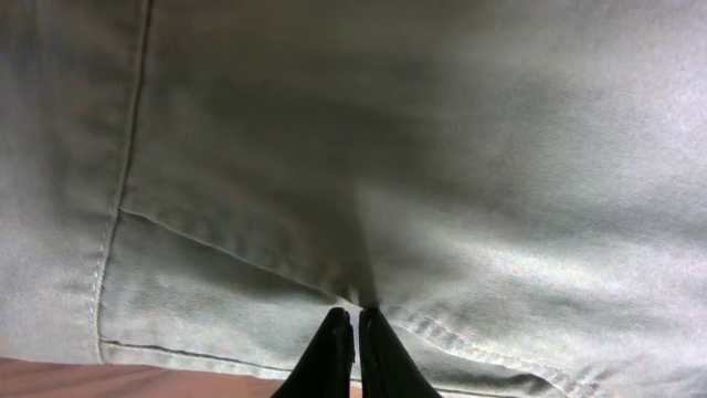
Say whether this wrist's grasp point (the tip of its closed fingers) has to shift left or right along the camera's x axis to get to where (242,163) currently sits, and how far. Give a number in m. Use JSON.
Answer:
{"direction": "left", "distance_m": 0.028}

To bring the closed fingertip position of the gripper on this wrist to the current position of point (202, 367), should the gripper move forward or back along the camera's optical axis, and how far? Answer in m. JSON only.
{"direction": "forward", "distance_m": 0.031}

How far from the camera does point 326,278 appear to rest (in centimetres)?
10.7

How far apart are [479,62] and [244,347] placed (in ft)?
0.364

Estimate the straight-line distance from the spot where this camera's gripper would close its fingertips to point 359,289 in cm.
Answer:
1.5

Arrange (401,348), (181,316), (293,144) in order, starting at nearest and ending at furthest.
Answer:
(401,348) < (293,144) < (181,316)

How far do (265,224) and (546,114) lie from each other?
0.254 ft

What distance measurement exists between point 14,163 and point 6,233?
23mm

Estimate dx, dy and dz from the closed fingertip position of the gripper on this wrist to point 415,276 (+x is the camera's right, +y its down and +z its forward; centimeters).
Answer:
(1.9, -1.0, 1.2)

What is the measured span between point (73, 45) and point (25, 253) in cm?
6.3

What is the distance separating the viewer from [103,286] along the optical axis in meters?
0.108

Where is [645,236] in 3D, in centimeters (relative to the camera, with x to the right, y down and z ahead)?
(8.2, 1.1, 10.0)

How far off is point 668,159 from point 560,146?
0.029 metres

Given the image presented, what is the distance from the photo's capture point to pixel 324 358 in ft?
0.213

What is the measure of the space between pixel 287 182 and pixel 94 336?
8.8 centimetres

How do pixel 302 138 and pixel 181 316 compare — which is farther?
pixel 181 316

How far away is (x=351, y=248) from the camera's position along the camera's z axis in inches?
4.07

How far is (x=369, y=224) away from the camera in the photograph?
100 millimetres

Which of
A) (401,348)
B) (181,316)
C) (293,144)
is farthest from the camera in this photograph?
(181,316)

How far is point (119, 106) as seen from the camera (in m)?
0.086

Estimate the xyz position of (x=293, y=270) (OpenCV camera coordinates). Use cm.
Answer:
(-1.9, 2.1, 10.6)

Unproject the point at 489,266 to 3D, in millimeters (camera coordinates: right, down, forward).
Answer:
(39, 20, 105)

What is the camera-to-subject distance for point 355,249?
10.4cm

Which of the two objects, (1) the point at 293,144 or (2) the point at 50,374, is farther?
(2) the point at 50,374

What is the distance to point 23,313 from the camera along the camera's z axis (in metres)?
0.112

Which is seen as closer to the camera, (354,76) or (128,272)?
(354,76)

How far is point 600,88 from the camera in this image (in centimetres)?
8.2
